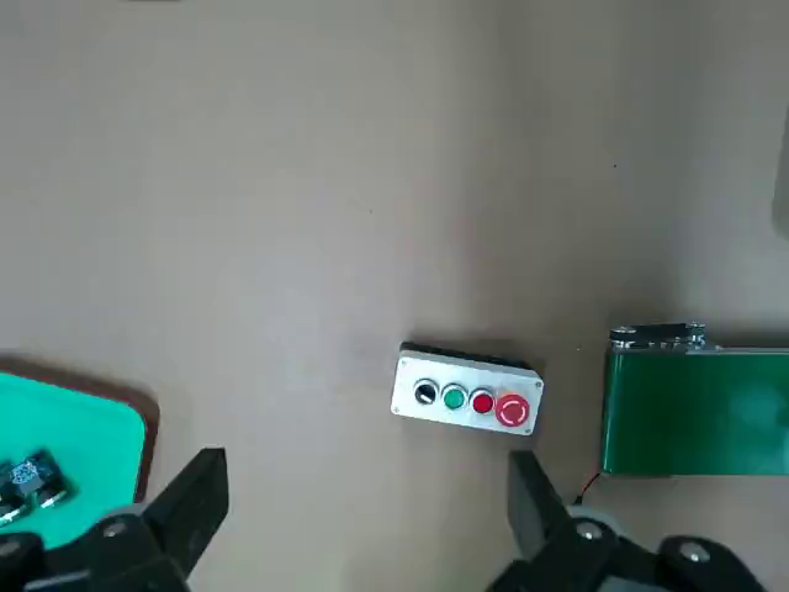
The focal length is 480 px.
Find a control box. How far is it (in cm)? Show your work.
Pixel: (441, 385)
Endpoints: (396, 377), (539, 402)
Apparent span = √((539 − 396)² + (402 − 377)²) = 145 px
Actual span ≈ 16.9 cm
Distance = focal length × actual span ÷ apparent span = 480 × 16.9 ÷ 145 = 55.9 cm
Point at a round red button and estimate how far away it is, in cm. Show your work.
Pixel: (511, 407)
Endpoints: (496, 410), (529, 410)
Apparent span = 529 − 496 = 33 px
Actual span ≈ 3.8 cm
Distance = focal length × actual span ÷ apparent span = 480 × 3.8 ÷ 33 = 55.3 cm
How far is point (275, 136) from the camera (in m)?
0.572
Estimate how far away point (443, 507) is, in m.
0.655
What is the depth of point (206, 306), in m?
0.610
